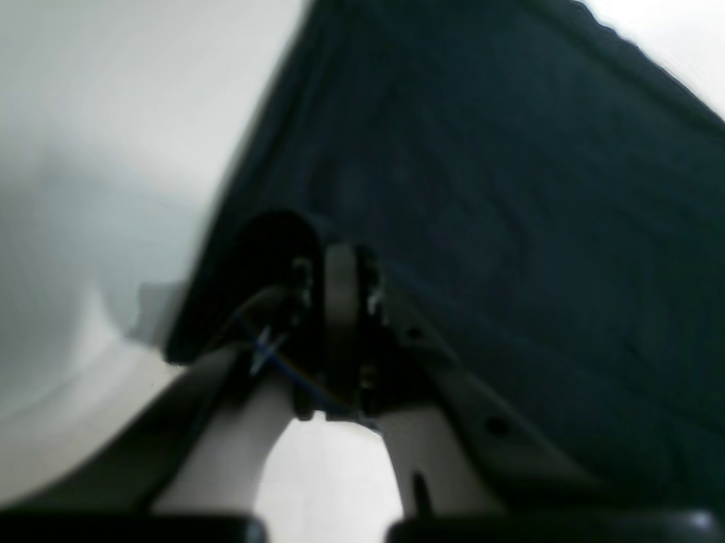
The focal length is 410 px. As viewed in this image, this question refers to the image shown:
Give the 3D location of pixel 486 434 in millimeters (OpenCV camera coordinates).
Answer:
(18, 24, 61)

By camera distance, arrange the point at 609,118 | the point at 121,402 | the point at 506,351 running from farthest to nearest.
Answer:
the point at 609,118
the point at 506,351
the point at 121,402

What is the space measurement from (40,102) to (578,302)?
286mm

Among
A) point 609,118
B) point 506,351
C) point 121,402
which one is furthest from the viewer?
point 609,118

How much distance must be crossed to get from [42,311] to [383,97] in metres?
0.193

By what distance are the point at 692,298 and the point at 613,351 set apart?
0.089 meters

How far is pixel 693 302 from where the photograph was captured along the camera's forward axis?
280 mm

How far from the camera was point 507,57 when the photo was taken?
281mm

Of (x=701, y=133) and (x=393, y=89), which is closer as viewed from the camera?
(x=393, y=89)

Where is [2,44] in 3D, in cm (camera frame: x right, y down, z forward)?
(-14.9, -9.4, 15.7)

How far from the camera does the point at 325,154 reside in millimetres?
206

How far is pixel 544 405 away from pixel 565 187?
139 mm

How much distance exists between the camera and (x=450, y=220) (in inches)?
8.89

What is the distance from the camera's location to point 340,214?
20.1 centimetres

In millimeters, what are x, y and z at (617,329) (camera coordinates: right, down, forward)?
(148, 34, 251)

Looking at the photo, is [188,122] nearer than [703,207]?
Yes

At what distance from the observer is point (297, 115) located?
0.204 m

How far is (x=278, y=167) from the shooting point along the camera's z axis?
193 mm

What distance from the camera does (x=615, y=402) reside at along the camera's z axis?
21.8 centimetres

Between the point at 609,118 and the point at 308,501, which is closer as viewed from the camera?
the point at 308,501

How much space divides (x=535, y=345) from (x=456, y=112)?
140 millimetres

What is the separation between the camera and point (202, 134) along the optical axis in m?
0.184

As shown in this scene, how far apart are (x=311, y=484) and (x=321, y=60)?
0.675 ft
